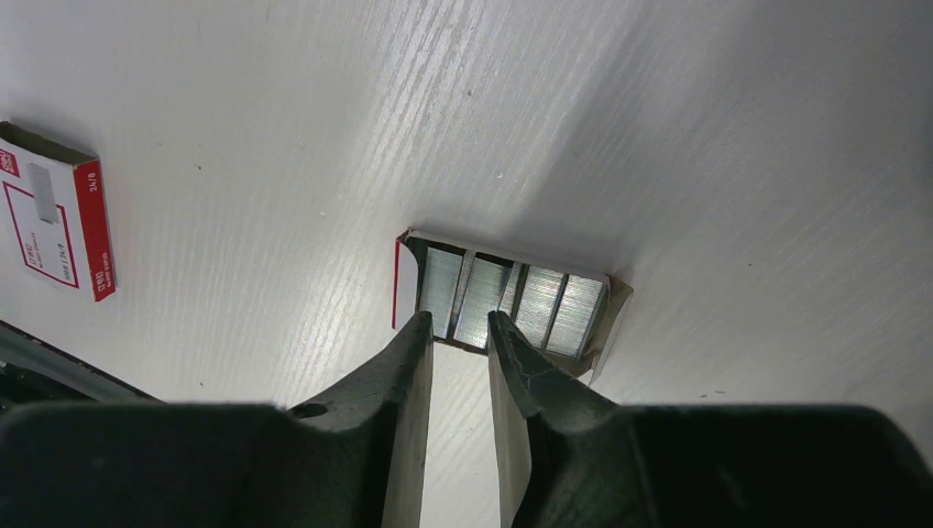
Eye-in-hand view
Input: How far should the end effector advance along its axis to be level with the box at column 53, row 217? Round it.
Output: About 5 centimeters.
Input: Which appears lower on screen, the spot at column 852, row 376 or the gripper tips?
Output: The spot at column 852, row 376.
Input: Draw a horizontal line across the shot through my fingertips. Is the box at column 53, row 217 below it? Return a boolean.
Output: False.
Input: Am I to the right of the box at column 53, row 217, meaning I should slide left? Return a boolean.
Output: True
